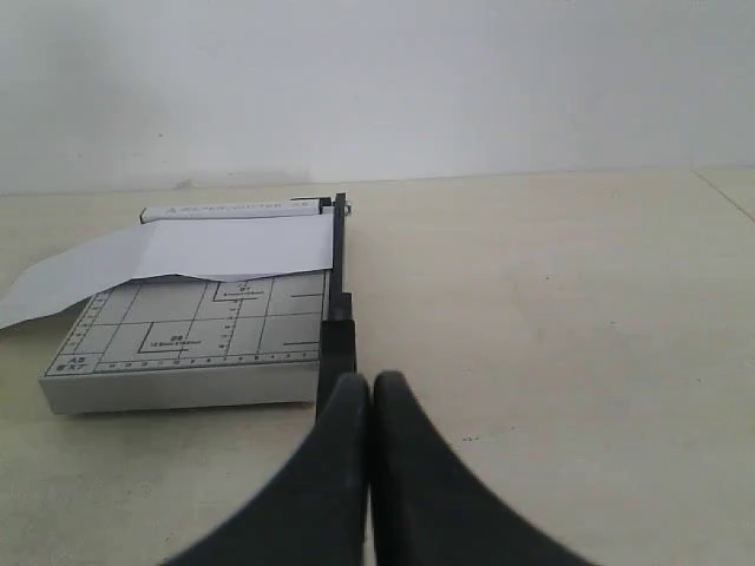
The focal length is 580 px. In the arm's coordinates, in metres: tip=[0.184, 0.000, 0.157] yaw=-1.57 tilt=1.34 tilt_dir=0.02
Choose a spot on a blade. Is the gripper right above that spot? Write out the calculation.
Blade: pixel (339, 284)
Spot straight below the gripper: below the image
Error right in the image ≈ -0.033 m
Error up in the image ≈ 0.276 m
Image right, in the arm's axes = (cos(yaw), sin(yaw)) = (cos(-1.57), sin(-1.57)) = (0.001, -1.000)
Image up, in the arm's axes = (-sin(yaw), cos(yaw)) = (1.000, 0.001)
Move = error right * image right + error up * image up = -0.033 * (0.001, -1.000) + 0.276 * (1.000, 0.001) = (0.276, 0.033) m
Target = tip + move = (0.184, 0.000) + (0.276, 0.033) = (0.460, 0.033) m
Distance to move = sqrt(0.276^2 + 0.033^2) = 0.278 m
Lined up (within 0.02 m)? 0.278 >= 0.02, so no
